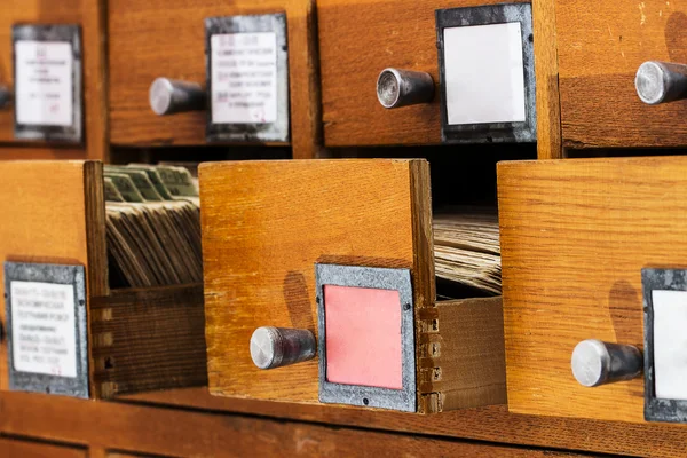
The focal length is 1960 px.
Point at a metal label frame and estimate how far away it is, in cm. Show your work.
Position in the image: (407, 337)
Opposite edges: (360, 267), (379, 408)
Size in pixels = √((379 − 360)² + (408 − 267)²) = 142 px
Physical size ≈ 7.1 cm
Depth = focal length × physical size / size in pixels = 1960 × 7.1 / 142 = 98.0 cm
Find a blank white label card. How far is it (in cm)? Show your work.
Position in the image: (484, 73)
Opposite edges: (483, 25), (486, 123)
Size in pixels = √((486 − 483)² + (123 − 25)²) = 98 px
Physical size ≈ 5.3 cm
Depth = focal length × physical size / size in pixels = 1960 × 5.3 / 98 = 106.0 cm
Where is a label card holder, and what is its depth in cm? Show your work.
Position in the image: (247, 79)
Opposite edges: (246, 16), (249, 141)
Size in pixels = √((249 − 246)² + (141 − 16)²) = 125 px
Physical size ≈ 7.5 cm
Depth = focal length × physical size / size in pixels = 1960 × 7.5 / 125 = 117.6 cm
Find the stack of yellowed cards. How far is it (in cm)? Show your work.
Position in the image: (152, 226)
Opposite edges: (142, 164), (162, 285)
Size in pixels = √((162 − 142)² + (285 − 164)²) = 123 px
Physical size ≈ 7.2 cm
Depth = focal length × physical size / size in pixels = 1960 × 7.2 / 123 = 114.7 cm
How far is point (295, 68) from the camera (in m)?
1.163
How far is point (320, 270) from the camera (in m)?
1.007
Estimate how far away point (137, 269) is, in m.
1.133
